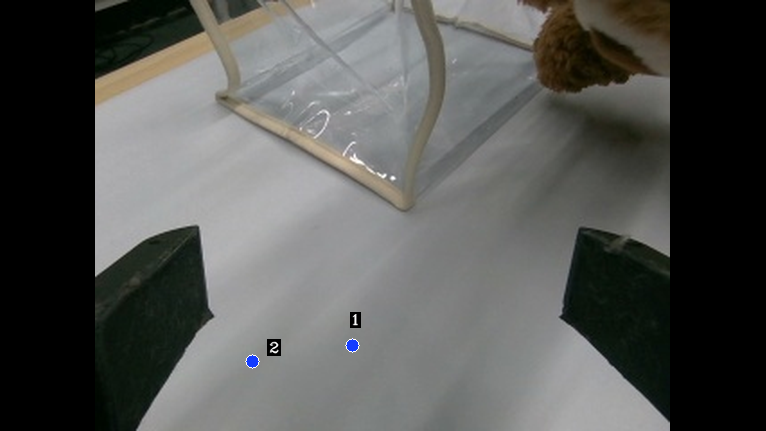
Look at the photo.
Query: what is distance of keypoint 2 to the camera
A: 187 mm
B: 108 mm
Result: A
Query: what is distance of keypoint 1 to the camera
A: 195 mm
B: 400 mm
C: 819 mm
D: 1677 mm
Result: A
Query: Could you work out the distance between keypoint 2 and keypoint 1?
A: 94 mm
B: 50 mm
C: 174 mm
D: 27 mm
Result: B
